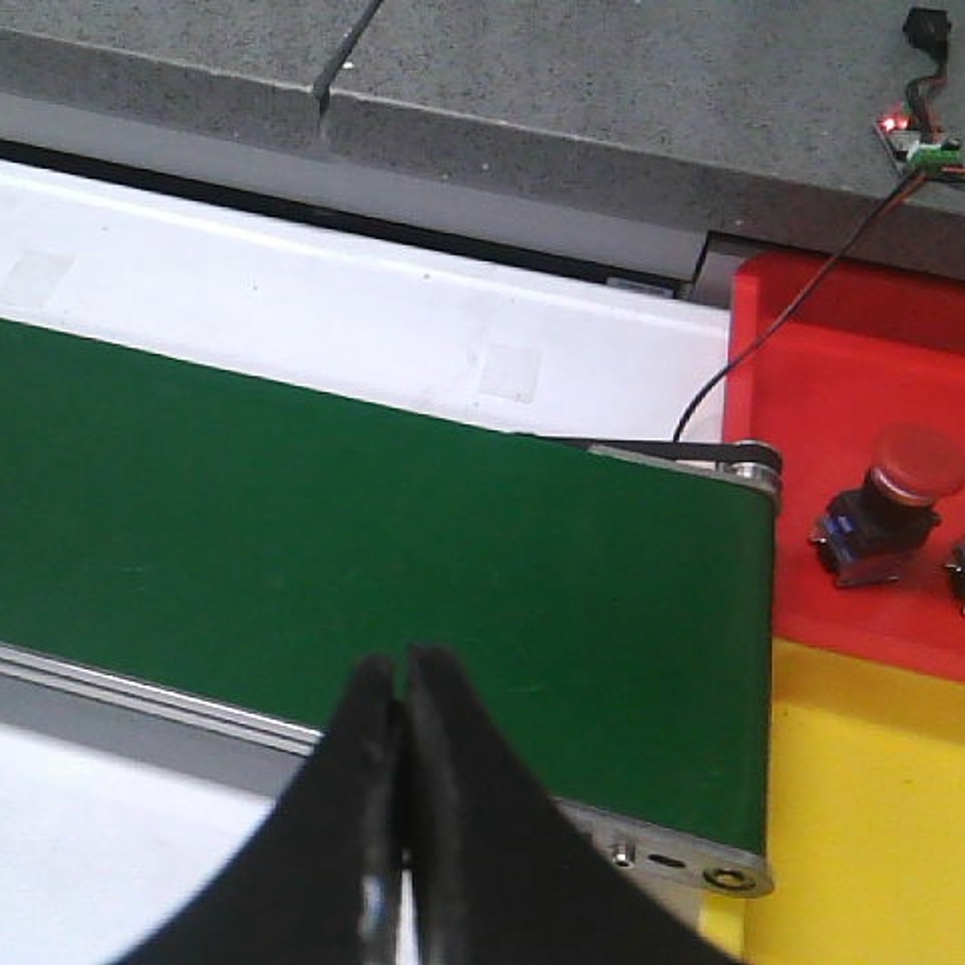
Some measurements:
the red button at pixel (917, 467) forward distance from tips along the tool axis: 0.272 meters
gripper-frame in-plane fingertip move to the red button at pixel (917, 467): 0.209 meters right, 0.072 meters down
